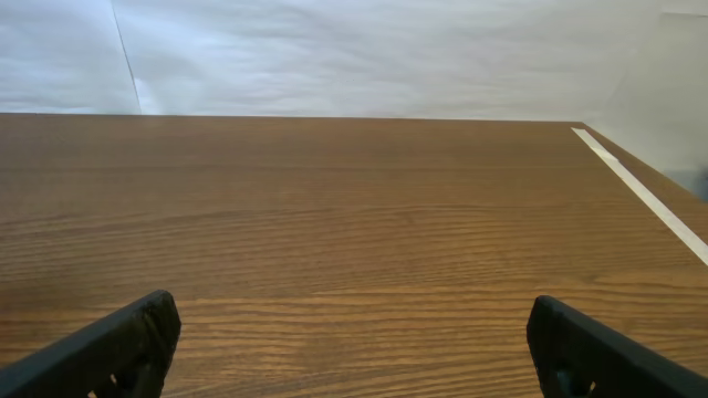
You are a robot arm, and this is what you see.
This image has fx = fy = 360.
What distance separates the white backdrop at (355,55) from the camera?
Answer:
About 56.1 centimeters from the camera.
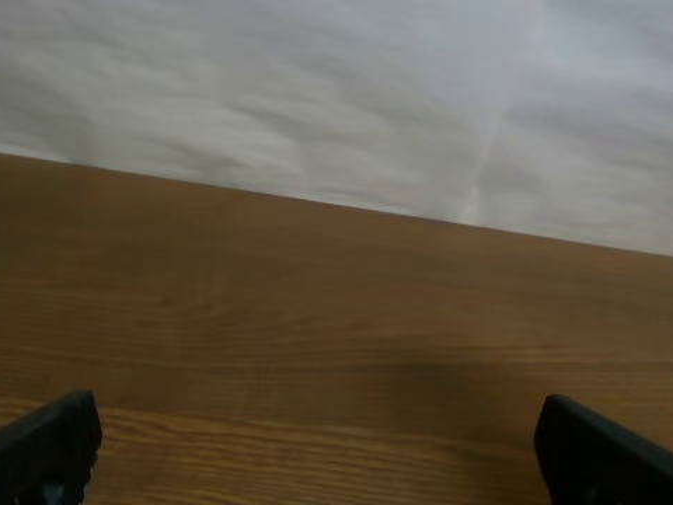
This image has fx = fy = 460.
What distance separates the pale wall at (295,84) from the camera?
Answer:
About 57.2 centimeters from the camera.
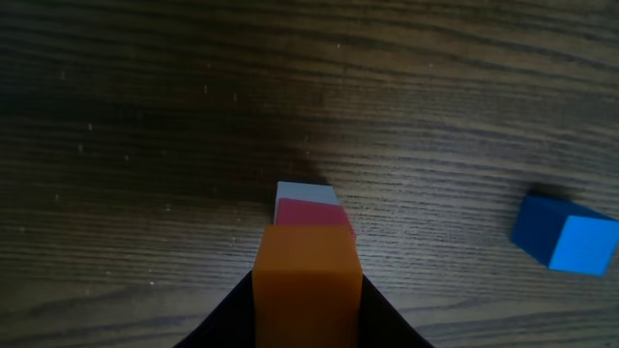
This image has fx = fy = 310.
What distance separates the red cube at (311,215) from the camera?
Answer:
About 11.3 centimeters from the camera.
